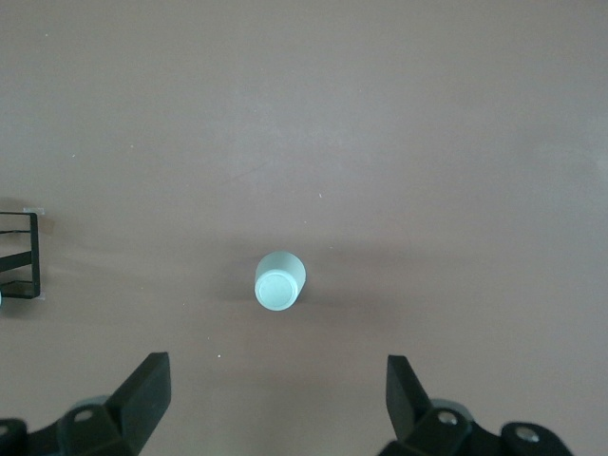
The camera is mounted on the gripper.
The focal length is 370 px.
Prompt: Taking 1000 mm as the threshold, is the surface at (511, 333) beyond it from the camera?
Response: no

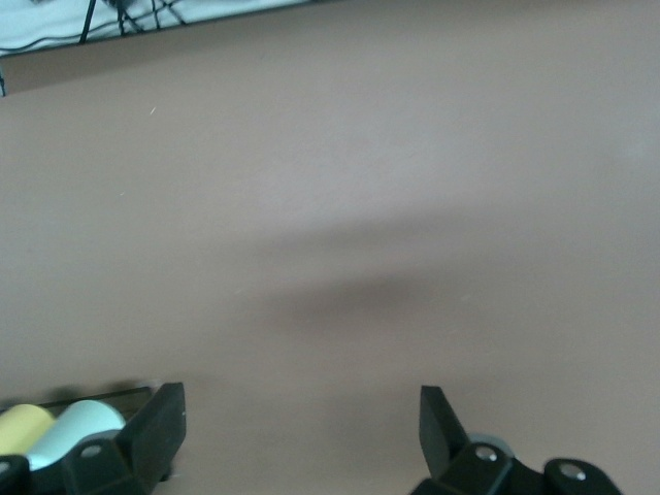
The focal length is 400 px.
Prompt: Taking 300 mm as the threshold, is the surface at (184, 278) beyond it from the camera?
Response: yes

